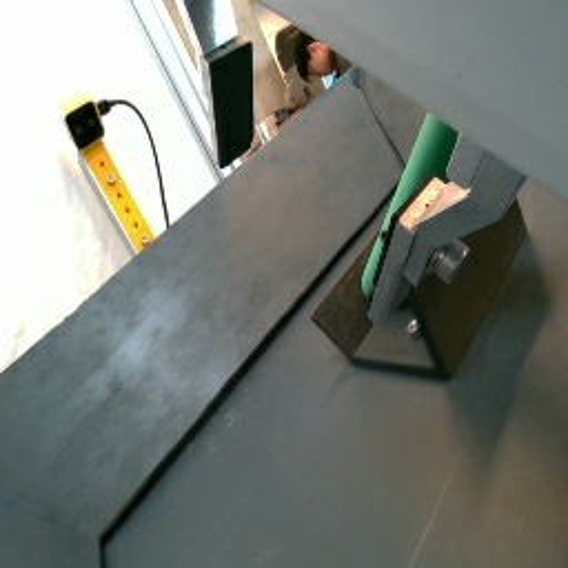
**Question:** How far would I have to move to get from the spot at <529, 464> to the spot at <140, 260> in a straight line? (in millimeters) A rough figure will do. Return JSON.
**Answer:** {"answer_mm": 432}

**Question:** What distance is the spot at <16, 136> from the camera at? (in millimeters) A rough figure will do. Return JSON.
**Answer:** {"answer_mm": 480}

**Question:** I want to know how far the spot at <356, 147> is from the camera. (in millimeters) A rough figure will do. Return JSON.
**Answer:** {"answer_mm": 552}

